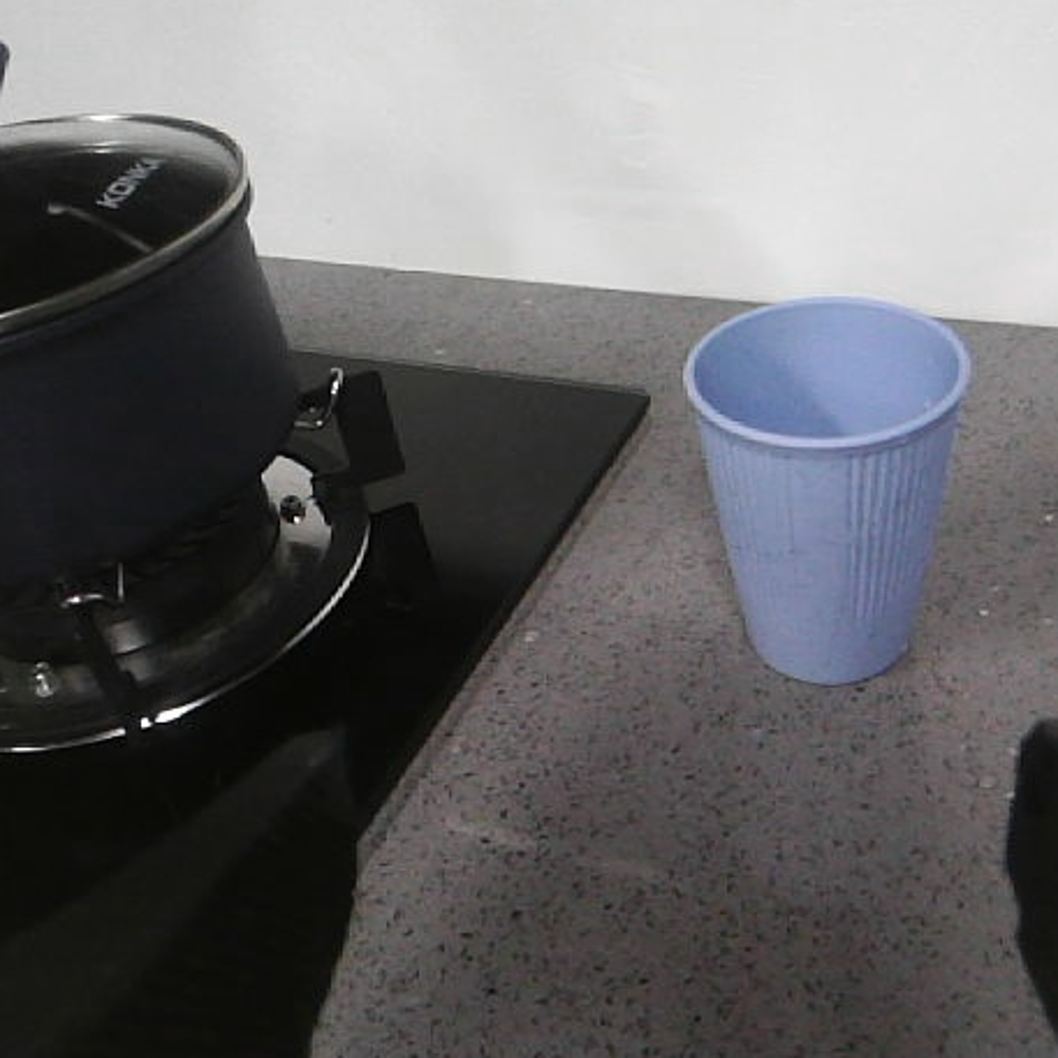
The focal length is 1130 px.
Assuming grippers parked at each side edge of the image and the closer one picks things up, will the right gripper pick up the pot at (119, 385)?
no
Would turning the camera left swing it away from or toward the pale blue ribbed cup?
away from
